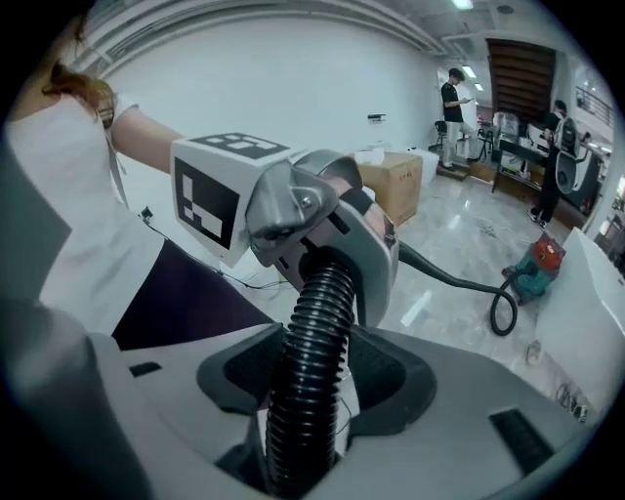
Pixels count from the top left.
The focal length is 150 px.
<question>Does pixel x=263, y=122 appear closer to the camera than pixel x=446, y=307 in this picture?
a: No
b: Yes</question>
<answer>a</answer>
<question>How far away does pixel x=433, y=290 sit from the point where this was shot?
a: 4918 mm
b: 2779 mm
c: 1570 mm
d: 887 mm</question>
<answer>d</answer>
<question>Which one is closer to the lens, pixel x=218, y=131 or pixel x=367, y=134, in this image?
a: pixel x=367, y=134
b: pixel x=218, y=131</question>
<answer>b</answer>
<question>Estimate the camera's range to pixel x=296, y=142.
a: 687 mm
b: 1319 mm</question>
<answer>b</answer>
